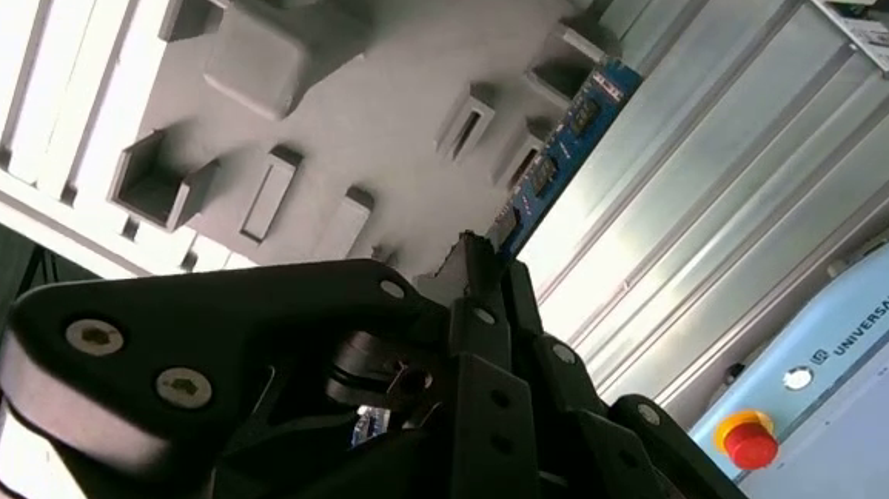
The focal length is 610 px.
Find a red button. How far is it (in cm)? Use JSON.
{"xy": [751, 447], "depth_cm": 36.9}
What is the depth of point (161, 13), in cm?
31.4
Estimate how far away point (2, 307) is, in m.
1.401
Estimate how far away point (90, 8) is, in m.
0.315
